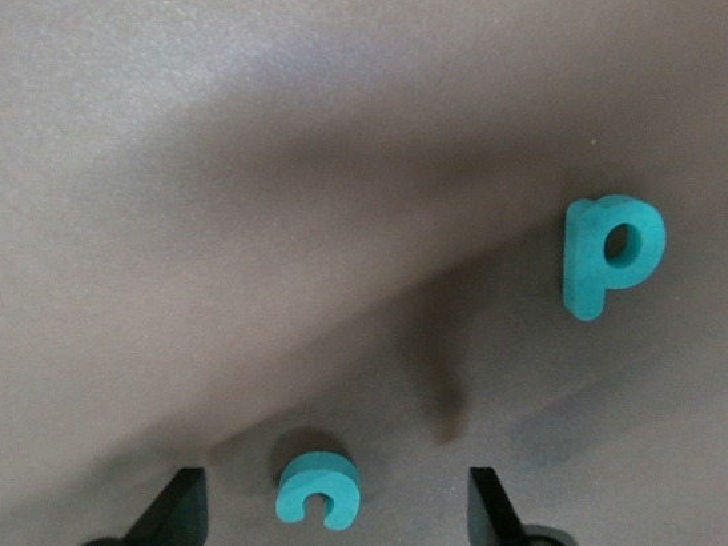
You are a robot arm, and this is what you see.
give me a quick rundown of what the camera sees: A plain greyish-brown surface with soft shadows across it. A teal letter p sits on the right and a teal arch-shaped piece, like a c turned on its side, is near the bottom. Two dark gripper fingers poke in from the bottom edge.
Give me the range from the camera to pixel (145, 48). 4.7in.
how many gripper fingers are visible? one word Two
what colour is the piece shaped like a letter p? It's teal.
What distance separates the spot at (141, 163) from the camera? 4.9in.
